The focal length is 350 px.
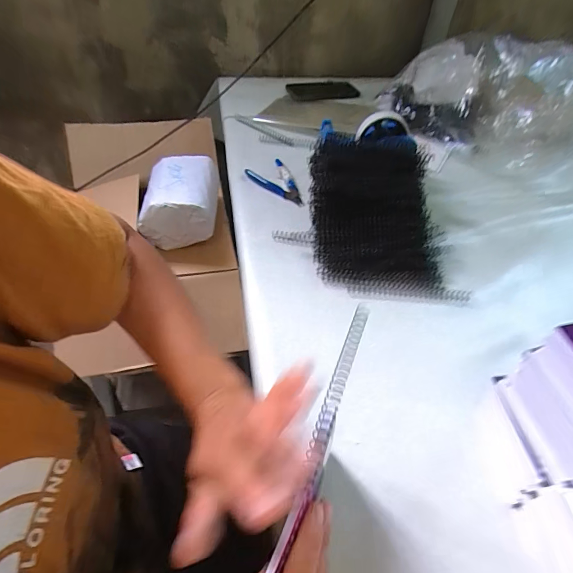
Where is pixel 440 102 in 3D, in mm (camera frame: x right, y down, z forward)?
(318, -379, 729)

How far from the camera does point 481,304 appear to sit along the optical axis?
0.43 m

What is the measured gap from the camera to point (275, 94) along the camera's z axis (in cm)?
89.0

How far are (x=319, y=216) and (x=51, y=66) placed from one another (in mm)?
909

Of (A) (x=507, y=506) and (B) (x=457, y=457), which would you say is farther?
(B) (x=457, y=457)

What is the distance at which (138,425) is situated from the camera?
448 millimetres

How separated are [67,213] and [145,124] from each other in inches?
23.41

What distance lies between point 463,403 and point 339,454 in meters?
0.14

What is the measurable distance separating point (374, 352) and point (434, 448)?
105mm

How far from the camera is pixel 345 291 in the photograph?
435 mm

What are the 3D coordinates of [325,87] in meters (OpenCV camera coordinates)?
(0.095, -0.486, 0.867)

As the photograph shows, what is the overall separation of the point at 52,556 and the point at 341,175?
457 millimetres

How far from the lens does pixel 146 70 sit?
94.0 centimetres

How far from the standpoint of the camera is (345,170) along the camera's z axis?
469mm

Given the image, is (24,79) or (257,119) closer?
(257,119)

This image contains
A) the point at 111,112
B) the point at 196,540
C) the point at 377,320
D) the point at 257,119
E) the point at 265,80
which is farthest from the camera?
the point at 111,112

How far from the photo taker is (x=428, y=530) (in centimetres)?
27.1

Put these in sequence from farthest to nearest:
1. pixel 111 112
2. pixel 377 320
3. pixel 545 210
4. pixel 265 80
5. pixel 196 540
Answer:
pixel 111 112 → pixel 265 80 → pixel 545 210 → pixel 377 320 → pixel 196 540

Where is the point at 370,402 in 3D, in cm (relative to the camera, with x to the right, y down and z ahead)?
(8.2, 11.3, 34.3)

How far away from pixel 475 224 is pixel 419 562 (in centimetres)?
46.8

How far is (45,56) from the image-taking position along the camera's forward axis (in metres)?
0.90

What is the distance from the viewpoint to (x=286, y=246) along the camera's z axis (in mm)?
489
